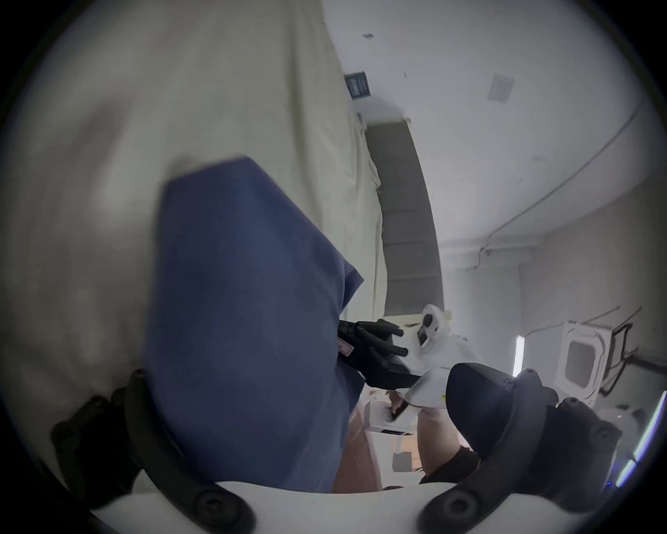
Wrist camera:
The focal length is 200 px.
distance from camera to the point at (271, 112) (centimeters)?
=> Around 11.2 cm.
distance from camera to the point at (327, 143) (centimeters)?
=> Around 24.7 cm.
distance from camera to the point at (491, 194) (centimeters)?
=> Around 191.9 cm.
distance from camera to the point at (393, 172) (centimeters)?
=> Around 90.3 cm.
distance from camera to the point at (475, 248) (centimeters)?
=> Around 333.8 cm.
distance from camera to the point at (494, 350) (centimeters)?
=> Around 263.6 cm.
